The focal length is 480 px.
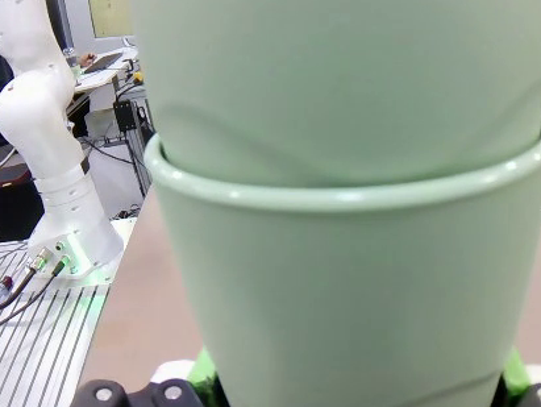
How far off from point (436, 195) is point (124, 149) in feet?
8.88

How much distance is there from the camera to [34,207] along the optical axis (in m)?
2.22

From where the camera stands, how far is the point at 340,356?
0.08 meters

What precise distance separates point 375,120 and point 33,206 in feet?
8.17

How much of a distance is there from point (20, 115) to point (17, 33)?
5.55 inches

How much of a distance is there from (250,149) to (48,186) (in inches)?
34.04

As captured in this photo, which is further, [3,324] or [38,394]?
[3,324]

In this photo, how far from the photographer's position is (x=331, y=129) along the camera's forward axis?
61 mm

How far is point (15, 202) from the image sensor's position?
2.20m

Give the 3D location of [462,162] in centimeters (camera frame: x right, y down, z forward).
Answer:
(2.7, -0.6, 6.2)

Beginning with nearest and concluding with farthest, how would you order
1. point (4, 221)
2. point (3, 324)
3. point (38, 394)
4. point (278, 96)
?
point (278, 96)
point (38, 394)
point (3, 324)
point (4, 221)

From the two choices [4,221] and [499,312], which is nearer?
[499,312]

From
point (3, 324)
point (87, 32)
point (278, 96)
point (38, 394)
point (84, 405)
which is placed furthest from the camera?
point (87, 32)

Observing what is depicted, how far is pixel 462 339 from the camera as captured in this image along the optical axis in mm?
76

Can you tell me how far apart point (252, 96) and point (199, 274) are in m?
0.04

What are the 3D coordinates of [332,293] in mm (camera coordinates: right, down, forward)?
(9, 14, 70)

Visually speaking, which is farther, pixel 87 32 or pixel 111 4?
pixel 87 32

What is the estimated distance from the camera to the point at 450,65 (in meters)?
0.06

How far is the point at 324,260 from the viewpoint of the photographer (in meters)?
0.07

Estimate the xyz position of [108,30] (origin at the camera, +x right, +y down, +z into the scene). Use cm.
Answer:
(-120.7, -122.8, 314.8)

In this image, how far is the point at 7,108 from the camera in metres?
0.69

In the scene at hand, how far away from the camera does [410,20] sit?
0.177ft
